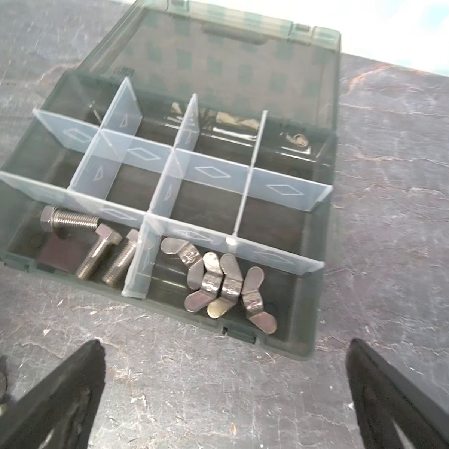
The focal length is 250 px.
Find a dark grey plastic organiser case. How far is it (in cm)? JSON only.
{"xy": [180, 139], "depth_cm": 23.5}
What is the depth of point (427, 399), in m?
0.065
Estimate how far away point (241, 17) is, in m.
0.376
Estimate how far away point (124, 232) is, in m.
0.255
